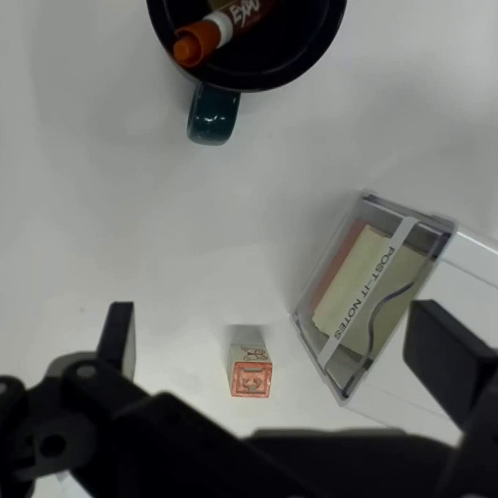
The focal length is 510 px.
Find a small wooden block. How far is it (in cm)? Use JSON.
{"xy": [250, 371], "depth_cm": 39.1}
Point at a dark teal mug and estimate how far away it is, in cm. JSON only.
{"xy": [213, 117], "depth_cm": 29.0}
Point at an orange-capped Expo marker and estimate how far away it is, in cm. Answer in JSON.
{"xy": [210, 38], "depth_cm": 25.5}
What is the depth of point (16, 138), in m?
0.368
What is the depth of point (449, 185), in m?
0.384
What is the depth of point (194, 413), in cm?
9.3
